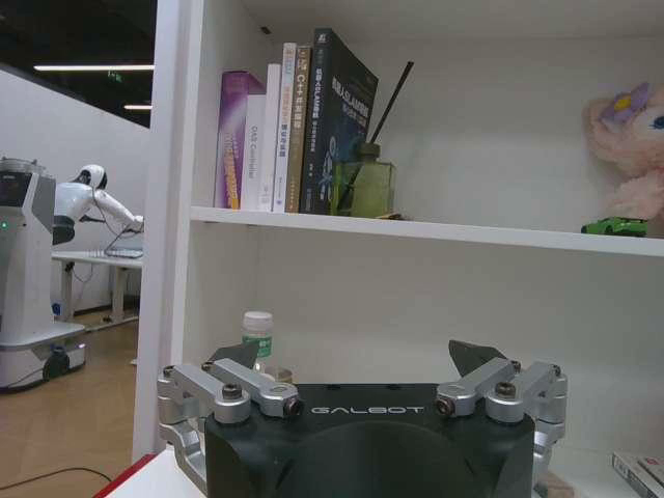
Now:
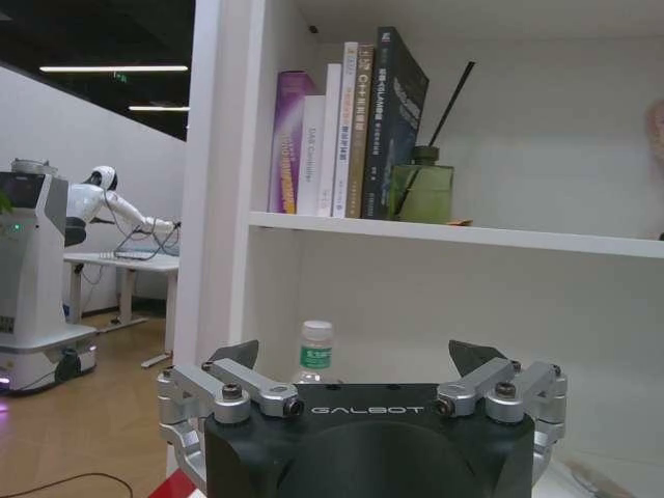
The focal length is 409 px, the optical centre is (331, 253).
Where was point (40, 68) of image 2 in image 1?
[35, 68]
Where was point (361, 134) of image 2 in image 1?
[299, 132]
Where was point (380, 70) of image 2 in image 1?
[316, 69]
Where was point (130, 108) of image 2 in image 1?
[125, 107]
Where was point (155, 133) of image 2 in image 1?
[147, 132]
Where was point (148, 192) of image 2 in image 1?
[141, 191]
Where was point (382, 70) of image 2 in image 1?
[318, 69]
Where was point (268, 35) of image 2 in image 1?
[209, 37]
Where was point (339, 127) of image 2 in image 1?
[279, 125]
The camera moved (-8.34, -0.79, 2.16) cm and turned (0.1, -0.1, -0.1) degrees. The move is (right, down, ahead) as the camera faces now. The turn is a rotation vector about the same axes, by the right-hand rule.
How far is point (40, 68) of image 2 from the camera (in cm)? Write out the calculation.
In image 1: (35, 68)
Lens distortion: small
Corrected for the turn = (35, 68) rotated by (-0.1, 0.1, 0.1) degrees = (37, 69)
Disparity in x = 37 − 40 = -3 px, too small to triangulate
Estimated depth ≈ 636.5 cm
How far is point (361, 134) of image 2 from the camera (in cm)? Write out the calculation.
In image 1: (299, 132)
Lens distortion: small
Corrected for the turn = (299, 132) rotated by (-0.1, 0.1, 0.1) degrees = (300, 133)
Disparity in x = 300 − 361 = -61 px
Pixels from centre = 300 − 331 = -31 px
Depth = (focal length × move right − pixels from centre × move ahead) / disparity = (409 × (-8.34) − (-31) × 2.16) / (-61) = (-3411.06 − (-66.96)) / (-61) = -3344.1 / (-61) = 54.8 cm
